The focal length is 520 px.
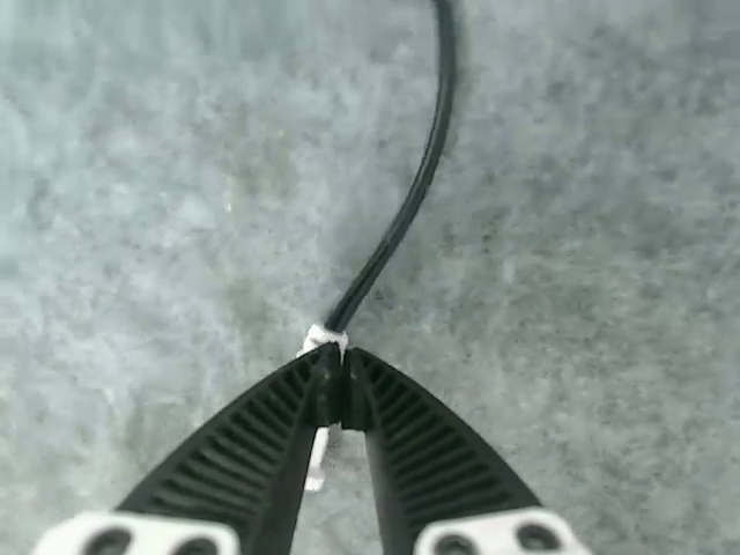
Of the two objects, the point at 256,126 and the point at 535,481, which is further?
the point at 535,481

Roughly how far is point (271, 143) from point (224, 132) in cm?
1.0

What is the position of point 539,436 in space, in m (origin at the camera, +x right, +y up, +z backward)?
(0.046, -0.043, -0.138)

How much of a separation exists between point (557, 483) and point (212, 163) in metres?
0.12

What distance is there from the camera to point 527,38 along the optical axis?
0.365 ft

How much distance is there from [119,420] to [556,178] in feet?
0.40

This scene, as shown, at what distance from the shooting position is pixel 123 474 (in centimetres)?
13.9

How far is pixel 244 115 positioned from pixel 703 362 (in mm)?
128

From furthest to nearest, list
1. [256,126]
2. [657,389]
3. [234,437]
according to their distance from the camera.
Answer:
[657,389] → [256,126] → [234,437]

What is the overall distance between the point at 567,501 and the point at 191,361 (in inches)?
4.21

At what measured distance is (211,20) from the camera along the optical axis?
10.9cm

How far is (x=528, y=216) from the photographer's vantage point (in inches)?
4.80

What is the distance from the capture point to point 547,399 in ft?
0.44

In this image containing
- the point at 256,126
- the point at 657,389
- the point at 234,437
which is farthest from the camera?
the point at 657,389

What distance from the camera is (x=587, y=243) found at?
0.408 feet

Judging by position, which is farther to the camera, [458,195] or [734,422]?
[734,422]

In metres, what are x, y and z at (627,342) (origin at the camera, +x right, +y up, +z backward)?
(0.066, -0.018, -0.132)

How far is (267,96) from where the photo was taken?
4.46 inches

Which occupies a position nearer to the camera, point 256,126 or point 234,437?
point 234,437

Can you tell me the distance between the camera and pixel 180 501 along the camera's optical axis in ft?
0.27

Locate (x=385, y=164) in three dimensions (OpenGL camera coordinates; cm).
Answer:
(0.5, 2.4, -11.8)

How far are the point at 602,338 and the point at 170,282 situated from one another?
10.6cm

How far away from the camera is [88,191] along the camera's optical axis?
0.12 metres
